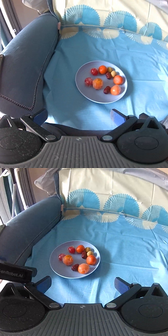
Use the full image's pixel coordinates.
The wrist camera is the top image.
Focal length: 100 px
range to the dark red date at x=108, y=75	36.8 cm
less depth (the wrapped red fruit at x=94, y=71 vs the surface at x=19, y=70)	the surface at x=19, y=70
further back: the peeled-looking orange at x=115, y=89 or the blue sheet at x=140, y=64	the blue sheet
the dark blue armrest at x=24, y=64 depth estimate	26.3 cm
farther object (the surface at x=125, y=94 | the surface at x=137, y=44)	the surface at x=137, y=44
